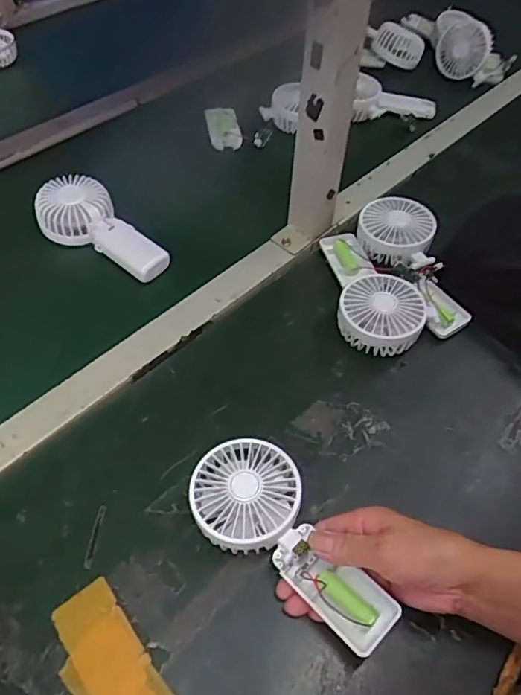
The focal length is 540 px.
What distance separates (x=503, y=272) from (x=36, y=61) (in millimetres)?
847

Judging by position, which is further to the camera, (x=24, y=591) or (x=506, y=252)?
(x=506, y=252)

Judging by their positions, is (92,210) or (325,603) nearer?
(325,603)

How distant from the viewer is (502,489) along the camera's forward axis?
1.551ft

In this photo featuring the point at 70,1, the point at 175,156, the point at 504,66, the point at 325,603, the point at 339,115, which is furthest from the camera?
the point at 70,1

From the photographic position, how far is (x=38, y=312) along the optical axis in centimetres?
58.5

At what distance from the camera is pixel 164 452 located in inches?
19.40

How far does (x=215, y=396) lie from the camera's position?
527 millimetres

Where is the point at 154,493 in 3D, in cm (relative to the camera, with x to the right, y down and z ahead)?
(-9.2, 12.7, 47.0)

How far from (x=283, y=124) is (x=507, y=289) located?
0.413 metres

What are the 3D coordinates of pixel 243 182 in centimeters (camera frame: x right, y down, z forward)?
(-2.6, -25.6, 84.3)

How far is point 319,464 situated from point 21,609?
10.36 inches

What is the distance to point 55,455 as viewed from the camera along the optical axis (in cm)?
48.3

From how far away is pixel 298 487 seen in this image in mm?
424

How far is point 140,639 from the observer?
1.313 ft

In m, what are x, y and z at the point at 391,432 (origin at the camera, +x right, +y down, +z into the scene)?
(0.122, 0.080, 0.507)

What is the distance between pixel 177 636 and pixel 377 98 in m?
0.766

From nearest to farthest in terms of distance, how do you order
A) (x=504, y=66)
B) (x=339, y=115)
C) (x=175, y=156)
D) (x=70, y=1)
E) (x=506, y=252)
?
(x=339, y=115)
(x=506, y=252)
(x=175, y=156)
(x=504, y=66)
(x=70, y=1)

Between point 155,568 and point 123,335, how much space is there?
0.806 ft

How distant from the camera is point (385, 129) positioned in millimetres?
819

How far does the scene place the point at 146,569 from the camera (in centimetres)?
43.1

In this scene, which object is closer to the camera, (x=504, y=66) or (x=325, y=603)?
(x=325, y=603)

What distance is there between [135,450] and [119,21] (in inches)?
43.91
